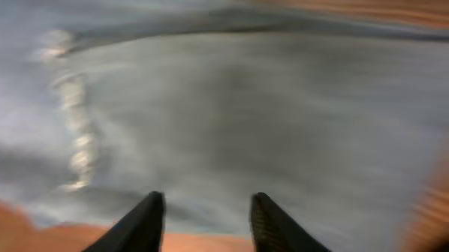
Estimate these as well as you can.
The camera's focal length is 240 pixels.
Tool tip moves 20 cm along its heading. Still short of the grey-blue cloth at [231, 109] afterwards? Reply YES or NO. NO
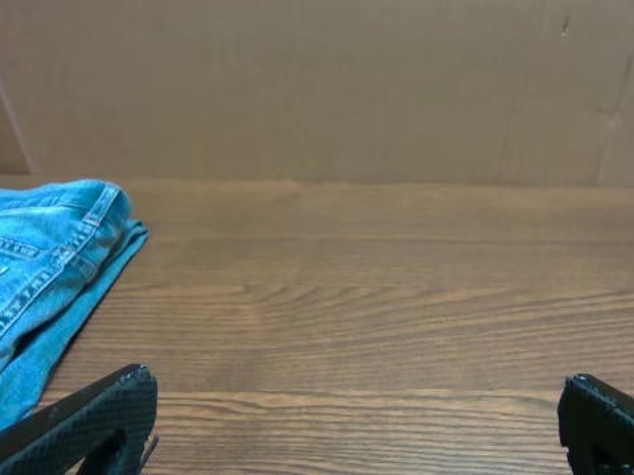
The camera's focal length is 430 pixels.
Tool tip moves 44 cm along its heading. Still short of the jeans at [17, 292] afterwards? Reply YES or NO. NO
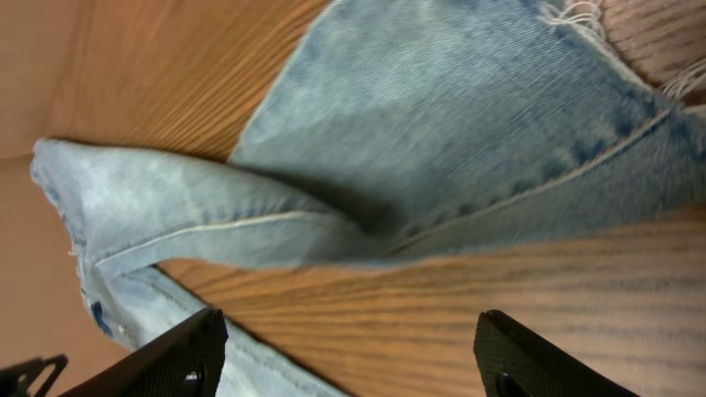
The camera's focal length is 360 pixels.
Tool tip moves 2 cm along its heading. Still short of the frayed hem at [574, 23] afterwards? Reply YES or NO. YES
